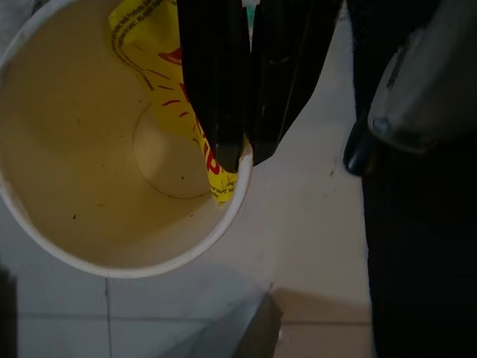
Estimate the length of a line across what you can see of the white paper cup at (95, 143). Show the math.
Actual size ≈ 8.1 cm
Opposite edges: (8, 49), (198, 255)
Size in pixels = √((198 - 8)² + (255 - 49)²) = 280 px
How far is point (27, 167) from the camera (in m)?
0.116
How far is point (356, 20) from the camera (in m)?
0.587
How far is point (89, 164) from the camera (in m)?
0.150
